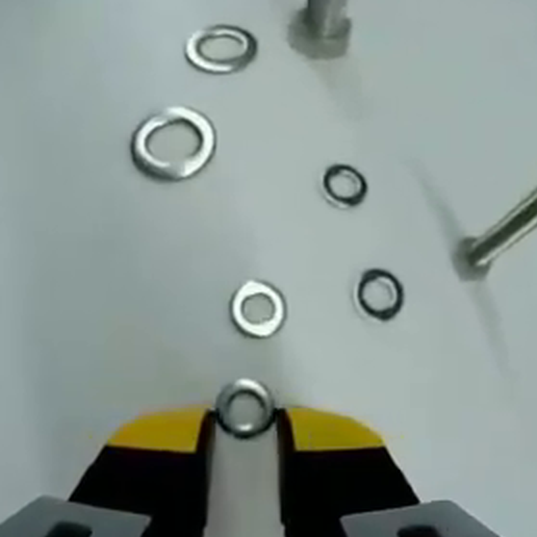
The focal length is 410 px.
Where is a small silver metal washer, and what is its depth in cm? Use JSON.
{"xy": [256, 328], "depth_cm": 13.4}
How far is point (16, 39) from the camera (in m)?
0.207
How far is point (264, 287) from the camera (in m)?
0.140
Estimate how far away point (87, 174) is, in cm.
16.3
